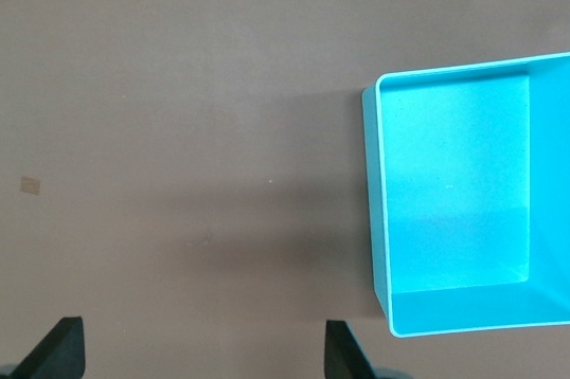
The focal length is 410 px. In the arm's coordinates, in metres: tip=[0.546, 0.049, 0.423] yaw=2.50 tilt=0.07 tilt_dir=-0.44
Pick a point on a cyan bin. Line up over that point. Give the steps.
Cyan bin: pixel (377, 201)
Spot straight below the gripper: (244, 185)
Gap right in the image ≈ 0.170 m
Gap up in the image ≈ -0.013 m
Image right, in the arm's axes = (cos(yaw), sin(yaw)) = (cos(2.50), sin(2.50)) = (-0.801, 0.598)
Image up, in the arm's axes = (-sin(yaw), cos(yaw)) = (-0.598, -0.801)
Move = gap right × image right + gap up × image up = 0.170 × (-0.801, 0.598) + (-0.013) × (-0.598, -0.801) = (-0.128, 0.112) m
Target = tip + move = (0.546, 0.049) + (-0.128, 0.112) = (0.418, 0.161) m
Length of the move = √((-0.128)² + 0.112²) = 0.170 m
Lined up already (within 0.02 m)? 0.170 ≥ 0.02, so no
